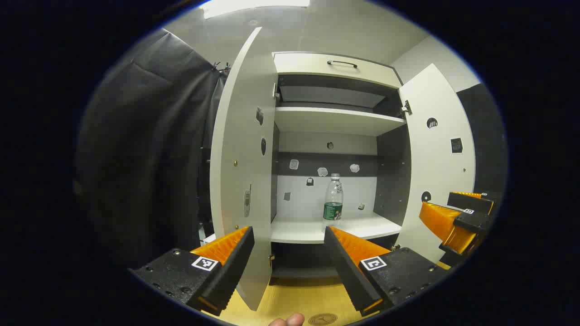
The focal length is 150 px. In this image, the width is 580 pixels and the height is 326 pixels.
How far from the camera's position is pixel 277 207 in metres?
0.648

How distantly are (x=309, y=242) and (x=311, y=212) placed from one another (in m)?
0.266

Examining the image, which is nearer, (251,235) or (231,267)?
(231,267)

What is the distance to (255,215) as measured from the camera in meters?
0.245

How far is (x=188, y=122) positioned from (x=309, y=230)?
73.3cm

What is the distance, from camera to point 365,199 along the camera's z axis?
24.86 inches

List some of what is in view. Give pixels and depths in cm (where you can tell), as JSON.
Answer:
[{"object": "dark handle", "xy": [341, 63], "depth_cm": 39.1}, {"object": "yellowish wooden table", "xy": [299, 298]}, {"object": "bottle", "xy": [333, 199], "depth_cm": 42.0}, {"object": "round brownish coaster", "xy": [322, 320]}]

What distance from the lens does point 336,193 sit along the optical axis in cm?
42.3

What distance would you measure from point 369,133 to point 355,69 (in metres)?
0.346

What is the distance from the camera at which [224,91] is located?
140 mm

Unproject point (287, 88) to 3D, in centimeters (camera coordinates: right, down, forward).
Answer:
(-0.5, -36.2, 52.3)

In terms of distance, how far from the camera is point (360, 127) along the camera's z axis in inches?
20.72

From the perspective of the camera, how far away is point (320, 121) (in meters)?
0.500

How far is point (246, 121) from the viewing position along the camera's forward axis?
195 mm

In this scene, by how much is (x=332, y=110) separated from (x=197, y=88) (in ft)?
2.238

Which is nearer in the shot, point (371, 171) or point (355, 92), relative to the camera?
point (355, 92)

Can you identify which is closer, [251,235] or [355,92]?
[251,235]

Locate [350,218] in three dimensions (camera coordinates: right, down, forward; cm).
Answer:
(27.7, 27.3, 56.9)
